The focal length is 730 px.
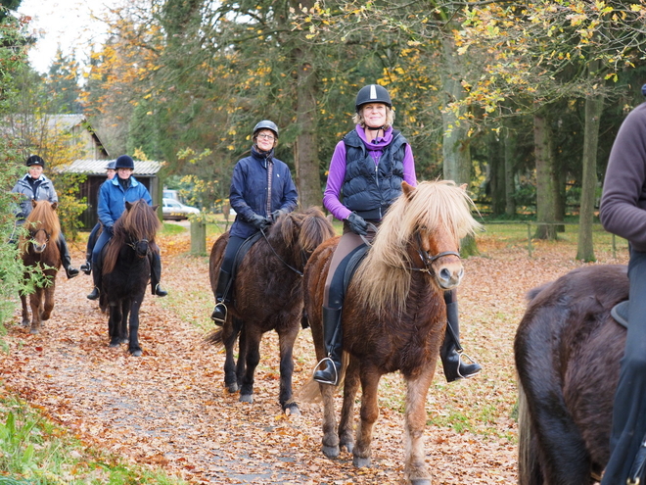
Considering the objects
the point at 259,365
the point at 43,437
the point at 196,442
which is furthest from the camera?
the point at 259,365

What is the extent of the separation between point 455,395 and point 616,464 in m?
5.80

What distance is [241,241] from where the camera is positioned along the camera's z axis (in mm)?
8430

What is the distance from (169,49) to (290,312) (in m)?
13.9

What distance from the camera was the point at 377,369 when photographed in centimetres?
572

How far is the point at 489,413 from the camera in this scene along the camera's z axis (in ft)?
26.4

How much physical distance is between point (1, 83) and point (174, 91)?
14178mm

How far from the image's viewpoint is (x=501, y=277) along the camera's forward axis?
19.1 metres

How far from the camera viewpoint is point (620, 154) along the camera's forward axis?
10.5 feet

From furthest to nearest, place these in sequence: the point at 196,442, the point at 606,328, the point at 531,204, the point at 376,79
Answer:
the point at 531,204
the point at 376,79
the point at 196,442
the point at 606,328

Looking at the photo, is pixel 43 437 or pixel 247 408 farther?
pixel 247 408

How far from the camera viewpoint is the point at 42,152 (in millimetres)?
25750

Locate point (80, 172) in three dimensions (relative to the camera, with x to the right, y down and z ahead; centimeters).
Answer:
(-964, -276, 2897)

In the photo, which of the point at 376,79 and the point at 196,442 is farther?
the point at 376,79

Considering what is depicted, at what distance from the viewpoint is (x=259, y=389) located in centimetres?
891

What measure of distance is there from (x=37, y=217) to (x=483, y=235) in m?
24.3

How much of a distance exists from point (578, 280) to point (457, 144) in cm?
1726

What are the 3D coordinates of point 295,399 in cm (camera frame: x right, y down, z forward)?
(-30, 168, 781)

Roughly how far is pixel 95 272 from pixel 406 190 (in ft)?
28.4

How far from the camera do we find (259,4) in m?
19.7

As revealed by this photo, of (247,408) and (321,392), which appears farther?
(247,408)

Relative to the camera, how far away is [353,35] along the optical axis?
1900 centimetres

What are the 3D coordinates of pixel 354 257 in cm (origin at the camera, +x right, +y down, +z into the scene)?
(26, 12, 602)
